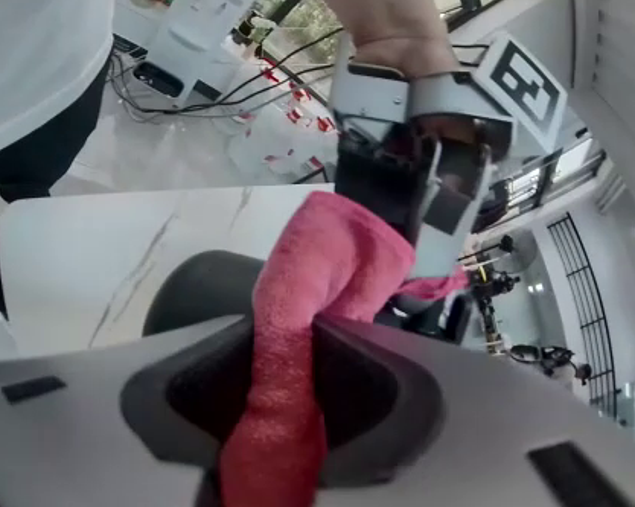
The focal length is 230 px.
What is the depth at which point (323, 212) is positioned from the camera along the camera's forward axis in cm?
11.2

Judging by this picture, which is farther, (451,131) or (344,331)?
(451,131)

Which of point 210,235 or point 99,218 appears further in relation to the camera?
point 210,235

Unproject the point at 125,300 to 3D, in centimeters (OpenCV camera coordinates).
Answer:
(-18.3, 5.6, 18.2)

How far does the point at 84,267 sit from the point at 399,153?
28.3 cm

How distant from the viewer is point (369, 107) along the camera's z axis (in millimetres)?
122

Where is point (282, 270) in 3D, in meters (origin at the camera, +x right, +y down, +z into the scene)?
(-0.015, 0.008, 0.103)

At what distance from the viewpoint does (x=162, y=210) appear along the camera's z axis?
226 millimetres

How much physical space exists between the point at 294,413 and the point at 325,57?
6.917 feet

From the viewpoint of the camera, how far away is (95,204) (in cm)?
16.5

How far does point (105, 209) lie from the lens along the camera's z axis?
17.4 centimetres

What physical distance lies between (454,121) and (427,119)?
16 mm

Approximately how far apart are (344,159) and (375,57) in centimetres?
7.5

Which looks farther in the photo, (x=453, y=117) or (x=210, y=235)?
(x=210, y=235)

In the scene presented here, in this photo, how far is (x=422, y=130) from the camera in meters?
0.121

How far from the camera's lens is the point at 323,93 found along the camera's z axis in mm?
1726

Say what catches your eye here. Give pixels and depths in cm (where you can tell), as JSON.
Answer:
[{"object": "dark kettle", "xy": [195, 286]}, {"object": "cloth", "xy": [283, 410], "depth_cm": 9.6}]

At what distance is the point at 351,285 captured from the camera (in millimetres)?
117
